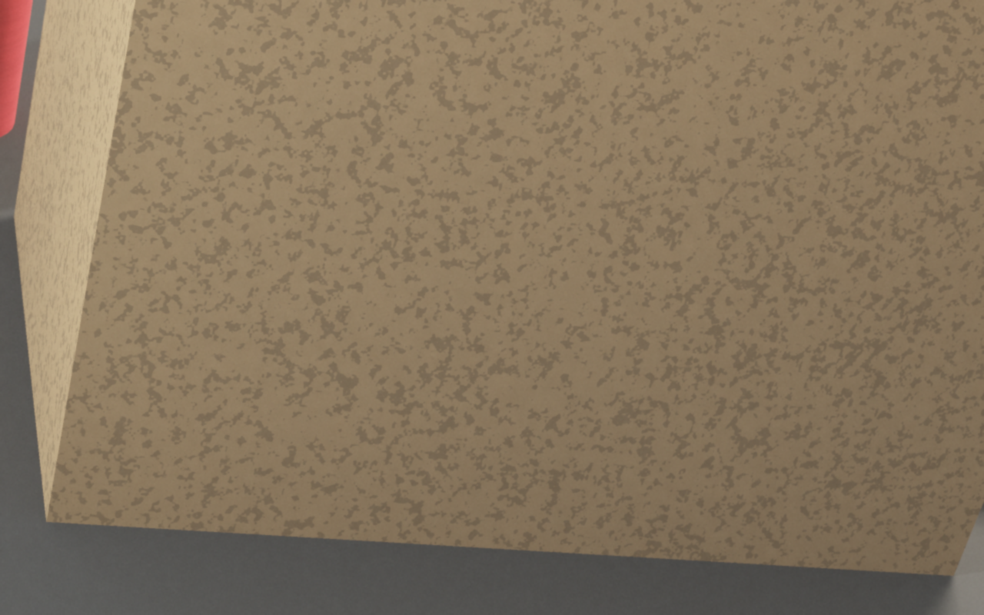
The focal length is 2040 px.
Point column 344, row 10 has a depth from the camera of 0.532 meters.
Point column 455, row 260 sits 0.576 meters from the camera.
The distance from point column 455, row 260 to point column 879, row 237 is 0.130 meters.
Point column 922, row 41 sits 0.580 meters from the camera.
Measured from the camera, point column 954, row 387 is 0.643 meters away.
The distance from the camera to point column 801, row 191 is 0.594 meters.
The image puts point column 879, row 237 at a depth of 0.609 meters.
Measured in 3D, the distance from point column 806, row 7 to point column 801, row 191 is 0.057 meters.
